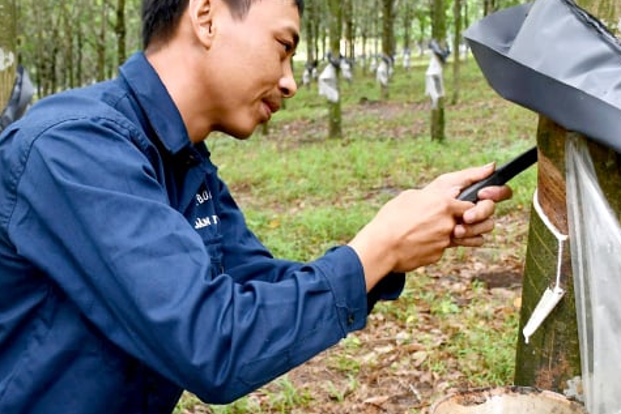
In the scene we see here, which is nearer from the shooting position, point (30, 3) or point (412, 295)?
point (412, 295)

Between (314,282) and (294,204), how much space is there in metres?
7.18

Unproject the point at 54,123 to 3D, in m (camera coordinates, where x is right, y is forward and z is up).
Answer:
(-0.45, 1.39, 0.15)

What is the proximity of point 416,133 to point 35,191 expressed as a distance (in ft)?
38.8

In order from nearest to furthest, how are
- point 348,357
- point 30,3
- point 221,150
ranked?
point 348,357, point 221,150, point 30,3

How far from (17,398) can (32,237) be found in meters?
0.32

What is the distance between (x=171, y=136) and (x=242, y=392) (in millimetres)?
594

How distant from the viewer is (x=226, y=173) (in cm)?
1121

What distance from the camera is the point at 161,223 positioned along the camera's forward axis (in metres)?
1.31

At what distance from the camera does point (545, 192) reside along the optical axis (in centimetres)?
169

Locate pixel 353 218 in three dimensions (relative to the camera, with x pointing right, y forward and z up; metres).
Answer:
(0.37, 6.92, -0.10)

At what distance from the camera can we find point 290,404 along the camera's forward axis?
13.9 ft

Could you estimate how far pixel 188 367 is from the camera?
125 centimetres

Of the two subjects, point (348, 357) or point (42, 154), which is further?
point (348, 357)

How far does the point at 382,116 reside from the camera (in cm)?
1631

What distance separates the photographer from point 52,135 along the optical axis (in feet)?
4.50

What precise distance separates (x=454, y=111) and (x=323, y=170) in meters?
5.99

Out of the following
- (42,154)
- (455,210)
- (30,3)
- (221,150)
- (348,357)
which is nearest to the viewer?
(42,154)

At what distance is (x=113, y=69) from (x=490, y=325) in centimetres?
2841

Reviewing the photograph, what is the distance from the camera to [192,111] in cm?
170

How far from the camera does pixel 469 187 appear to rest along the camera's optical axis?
5.60 feet

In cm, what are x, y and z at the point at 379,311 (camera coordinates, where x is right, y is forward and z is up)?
(46, 529, -69)
